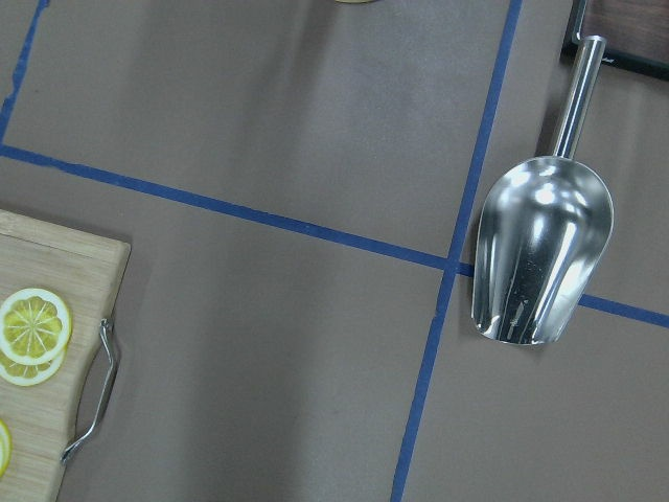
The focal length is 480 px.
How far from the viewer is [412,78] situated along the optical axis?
41.1cm

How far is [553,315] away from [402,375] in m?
0.124

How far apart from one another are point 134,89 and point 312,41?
157mm

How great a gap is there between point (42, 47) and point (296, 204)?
261 millimetres

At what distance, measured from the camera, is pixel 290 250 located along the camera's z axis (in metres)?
0.398

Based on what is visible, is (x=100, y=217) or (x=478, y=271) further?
(x=100, y=217)

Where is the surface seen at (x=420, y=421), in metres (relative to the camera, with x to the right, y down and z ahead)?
(0.068, 0.138, 0.385)

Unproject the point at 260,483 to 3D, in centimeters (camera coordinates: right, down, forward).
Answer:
(-5.9, 18.5, 38.2)

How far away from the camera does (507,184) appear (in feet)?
1.192

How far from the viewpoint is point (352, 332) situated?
1.286 ft

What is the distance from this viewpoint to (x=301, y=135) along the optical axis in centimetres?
40.7

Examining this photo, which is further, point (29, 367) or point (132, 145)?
point (132, 145)

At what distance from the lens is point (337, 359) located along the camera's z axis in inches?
15.36

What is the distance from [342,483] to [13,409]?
262 mm

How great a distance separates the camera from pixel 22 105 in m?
0.412

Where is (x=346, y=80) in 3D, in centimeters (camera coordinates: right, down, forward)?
(0.9, -14.4, 41.1)

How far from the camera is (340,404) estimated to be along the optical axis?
38.7cm

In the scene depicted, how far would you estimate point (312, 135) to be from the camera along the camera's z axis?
40.7 cm

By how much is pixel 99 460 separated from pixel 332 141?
0.319 meters

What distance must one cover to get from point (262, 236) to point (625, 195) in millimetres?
303
